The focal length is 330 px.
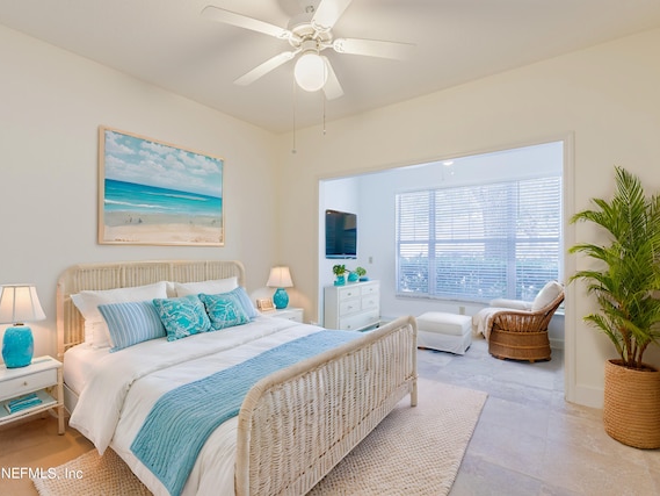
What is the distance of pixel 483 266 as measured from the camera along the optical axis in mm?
5337

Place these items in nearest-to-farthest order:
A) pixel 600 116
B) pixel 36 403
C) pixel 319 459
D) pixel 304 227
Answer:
pixel 319 459
pixel 36 403
pixel 600 116
pixel 304 227

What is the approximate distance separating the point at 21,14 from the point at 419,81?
3.16m

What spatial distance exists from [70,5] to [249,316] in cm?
269

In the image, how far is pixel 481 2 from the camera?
217 centimetres

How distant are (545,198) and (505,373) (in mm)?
2776

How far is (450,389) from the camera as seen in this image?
3066mm

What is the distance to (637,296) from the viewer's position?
2.24 meters

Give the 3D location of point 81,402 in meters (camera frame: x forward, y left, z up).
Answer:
(2.06, 1.58, -0.98)

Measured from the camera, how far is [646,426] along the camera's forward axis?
2158mm

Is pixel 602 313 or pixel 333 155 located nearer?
pixel 602 313

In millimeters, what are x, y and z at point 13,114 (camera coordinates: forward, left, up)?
(2423, 2368, 998)

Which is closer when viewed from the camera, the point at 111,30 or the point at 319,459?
the point at 319,459

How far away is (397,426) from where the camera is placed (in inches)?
94.4

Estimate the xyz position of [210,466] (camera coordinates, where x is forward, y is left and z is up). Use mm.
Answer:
(1309, 479, -873)

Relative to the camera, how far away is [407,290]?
6.03 meters

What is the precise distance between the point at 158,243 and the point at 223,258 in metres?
0.80

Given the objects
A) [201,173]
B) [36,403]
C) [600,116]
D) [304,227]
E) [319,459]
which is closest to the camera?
[319,459]

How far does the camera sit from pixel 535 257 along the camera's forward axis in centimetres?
490

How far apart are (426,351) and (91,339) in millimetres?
3641

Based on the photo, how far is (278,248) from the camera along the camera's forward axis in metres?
4.70

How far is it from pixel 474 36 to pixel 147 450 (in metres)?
3.40

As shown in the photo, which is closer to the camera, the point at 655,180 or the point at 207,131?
the point at 655,180
